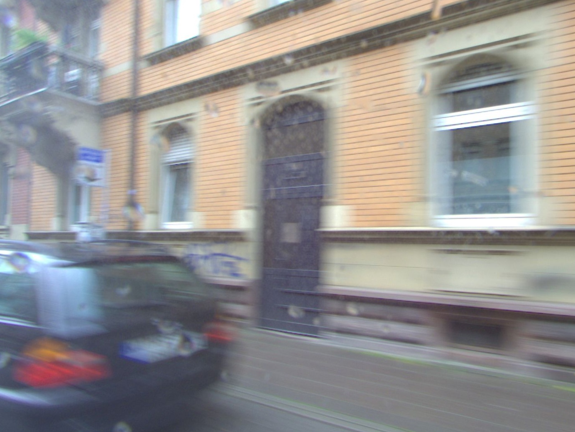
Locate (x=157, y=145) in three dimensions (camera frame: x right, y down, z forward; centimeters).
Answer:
(-261, -137, 862)

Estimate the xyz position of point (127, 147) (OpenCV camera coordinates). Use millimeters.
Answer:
(-3292, -1353, 8911)

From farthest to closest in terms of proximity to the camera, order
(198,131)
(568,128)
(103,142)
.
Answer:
(103,142) > (198,131) > (568,128)

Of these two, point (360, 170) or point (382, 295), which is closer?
point (382, 295)

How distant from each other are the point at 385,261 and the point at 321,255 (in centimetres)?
117

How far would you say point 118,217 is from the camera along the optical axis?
8969 mm

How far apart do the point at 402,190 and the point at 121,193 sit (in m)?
6.23

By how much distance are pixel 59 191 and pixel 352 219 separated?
321 inches

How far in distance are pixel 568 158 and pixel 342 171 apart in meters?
2.78

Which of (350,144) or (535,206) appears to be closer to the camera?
(535,206)

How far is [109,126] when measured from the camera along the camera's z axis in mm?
9393

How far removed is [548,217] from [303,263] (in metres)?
3.42

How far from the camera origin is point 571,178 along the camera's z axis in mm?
4077

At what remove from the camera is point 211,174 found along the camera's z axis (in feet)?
24.6

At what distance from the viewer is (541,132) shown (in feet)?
14.0

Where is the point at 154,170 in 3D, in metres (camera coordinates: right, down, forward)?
(-2.66, -0.88, 8.58)

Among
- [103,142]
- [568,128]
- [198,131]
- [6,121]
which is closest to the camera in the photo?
[568,128]

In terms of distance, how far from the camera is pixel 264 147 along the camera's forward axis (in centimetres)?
711

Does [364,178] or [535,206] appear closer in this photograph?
[535,206]

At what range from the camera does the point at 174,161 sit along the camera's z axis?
853 centimetres

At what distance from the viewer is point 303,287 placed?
248 inches

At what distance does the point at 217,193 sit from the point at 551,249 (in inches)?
207

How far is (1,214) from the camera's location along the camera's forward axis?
12.9 metres
